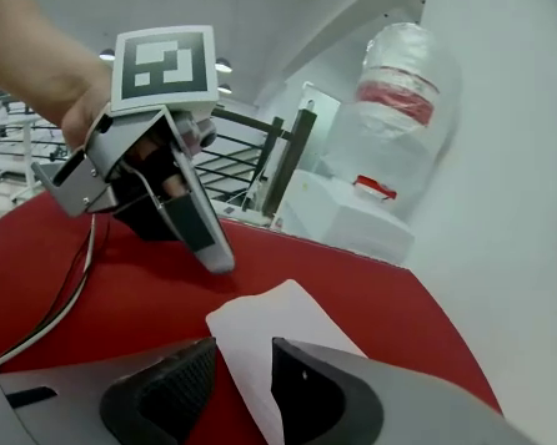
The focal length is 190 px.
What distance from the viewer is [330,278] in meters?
0.26

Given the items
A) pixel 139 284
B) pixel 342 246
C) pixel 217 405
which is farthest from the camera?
pixel 342 246

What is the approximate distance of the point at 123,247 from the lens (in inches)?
5.80

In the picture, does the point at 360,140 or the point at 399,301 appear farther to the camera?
the point at 360,140

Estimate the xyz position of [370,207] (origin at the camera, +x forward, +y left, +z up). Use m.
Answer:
(0.416, -0.204, 0.036)

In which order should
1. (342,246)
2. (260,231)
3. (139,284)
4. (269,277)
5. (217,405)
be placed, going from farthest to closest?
(342,246)
(260,231)
(269,277)
(139,284)
(217,405)

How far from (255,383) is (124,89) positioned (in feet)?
0.65

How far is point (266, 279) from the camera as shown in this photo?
202 millimetres

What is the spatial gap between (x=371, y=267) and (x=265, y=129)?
1.68 meters

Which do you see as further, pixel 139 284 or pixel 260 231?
pixel 260 231

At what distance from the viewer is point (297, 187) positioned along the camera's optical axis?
532 millimetres

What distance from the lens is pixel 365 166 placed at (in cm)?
42.7

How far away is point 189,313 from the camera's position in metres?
0.12

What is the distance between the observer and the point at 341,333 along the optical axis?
0.563 ft

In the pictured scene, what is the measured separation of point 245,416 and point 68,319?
13.9 cm

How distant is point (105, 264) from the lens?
0.12 m

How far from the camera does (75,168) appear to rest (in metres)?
0.08

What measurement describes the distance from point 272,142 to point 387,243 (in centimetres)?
165.8

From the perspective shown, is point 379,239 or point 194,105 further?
point 379,239

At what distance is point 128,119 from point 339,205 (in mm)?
345

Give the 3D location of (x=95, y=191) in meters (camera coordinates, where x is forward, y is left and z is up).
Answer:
(0.093, 0.123, 0.027)

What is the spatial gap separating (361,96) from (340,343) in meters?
0.50

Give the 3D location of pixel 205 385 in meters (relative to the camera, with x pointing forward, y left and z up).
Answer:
(0.073, 0.036, -0.088)
